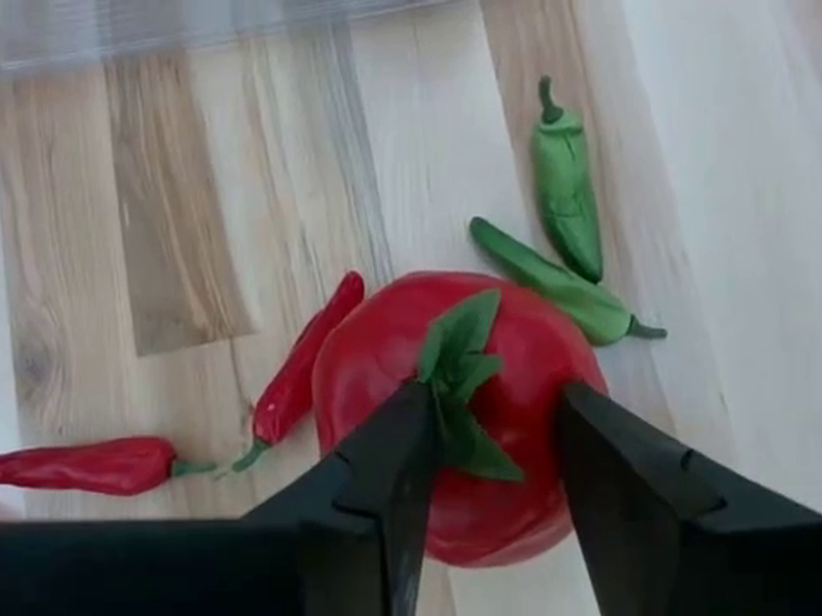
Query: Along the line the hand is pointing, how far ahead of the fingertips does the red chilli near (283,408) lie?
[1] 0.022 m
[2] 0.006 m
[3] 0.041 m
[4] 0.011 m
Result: 3
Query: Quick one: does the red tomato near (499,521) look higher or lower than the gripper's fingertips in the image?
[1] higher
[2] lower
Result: 2
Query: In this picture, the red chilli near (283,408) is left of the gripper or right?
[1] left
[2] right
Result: 1
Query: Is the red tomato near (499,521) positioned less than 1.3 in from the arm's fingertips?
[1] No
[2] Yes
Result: 2
